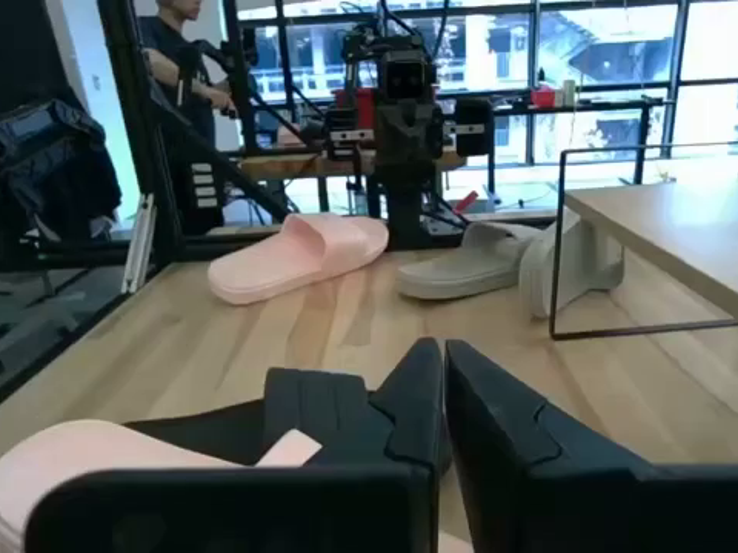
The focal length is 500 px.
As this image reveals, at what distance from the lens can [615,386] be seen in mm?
389

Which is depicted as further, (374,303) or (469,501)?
(374,303)

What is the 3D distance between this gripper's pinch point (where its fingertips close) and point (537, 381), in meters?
0.328

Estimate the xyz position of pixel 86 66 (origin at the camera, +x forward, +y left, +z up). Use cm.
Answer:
(285.0, 154.3, 115.4)

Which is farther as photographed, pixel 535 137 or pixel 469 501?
pixel 535 137

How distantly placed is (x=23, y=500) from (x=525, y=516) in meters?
0.265

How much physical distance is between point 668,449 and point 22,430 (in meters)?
0.470

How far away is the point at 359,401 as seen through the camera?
1.063 feet

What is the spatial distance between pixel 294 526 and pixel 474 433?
47mm

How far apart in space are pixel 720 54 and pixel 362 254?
3821 mm

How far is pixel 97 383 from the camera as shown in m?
0.454

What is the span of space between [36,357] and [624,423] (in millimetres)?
535

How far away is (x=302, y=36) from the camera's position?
2902mm

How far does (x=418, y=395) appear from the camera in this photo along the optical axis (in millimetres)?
77

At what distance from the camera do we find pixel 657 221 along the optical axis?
0.323 meters

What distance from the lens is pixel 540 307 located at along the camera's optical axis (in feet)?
1.614

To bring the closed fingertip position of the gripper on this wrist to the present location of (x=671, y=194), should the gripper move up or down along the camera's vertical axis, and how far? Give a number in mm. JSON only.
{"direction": "up", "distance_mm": 85}

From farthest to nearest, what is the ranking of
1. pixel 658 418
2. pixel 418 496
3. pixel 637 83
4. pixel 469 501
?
pixel 637 83 > pixel 658 418 > pixel 469 501 > pixel 418 496

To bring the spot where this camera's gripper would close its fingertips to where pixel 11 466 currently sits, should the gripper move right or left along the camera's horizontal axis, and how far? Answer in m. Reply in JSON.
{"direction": "left", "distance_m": 0.193}

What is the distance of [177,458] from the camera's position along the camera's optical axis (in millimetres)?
277

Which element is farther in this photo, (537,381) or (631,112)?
(631,112)

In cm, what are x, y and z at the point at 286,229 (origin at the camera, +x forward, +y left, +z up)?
(68.5, 10.9, 6.3)

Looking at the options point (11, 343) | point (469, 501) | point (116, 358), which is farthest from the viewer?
point (11, 343)

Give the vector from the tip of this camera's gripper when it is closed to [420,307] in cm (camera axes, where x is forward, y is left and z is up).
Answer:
(44.2, -3.9, -1.6)

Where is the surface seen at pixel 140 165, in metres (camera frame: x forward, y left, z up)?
(0.696, 0.306, 0.150)

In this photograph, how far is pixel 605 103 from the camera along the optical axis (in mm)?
3422

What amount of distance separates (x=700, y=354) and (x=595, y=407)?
13.6 cm
